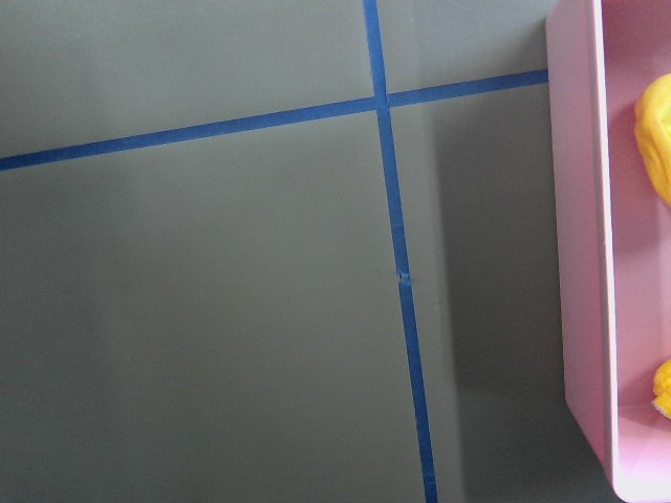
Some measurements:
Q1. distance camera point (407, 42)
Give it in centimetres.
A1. I'd say 36.0 centimetres.

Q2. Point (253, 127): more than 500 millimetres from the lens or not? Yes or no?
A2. No.

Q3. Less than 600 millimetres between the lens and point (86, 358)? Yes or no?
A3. Yes.

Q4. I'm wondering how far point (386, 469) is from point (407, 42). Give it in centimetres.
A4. Estimated: 34.0 centimetres.

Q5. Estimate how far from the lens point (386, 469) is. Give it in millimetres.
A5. About 408 millimetres from the camera.

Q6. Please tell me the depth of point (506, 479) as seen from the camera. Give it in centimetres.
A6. Its depth is about 39.8 centimetres.

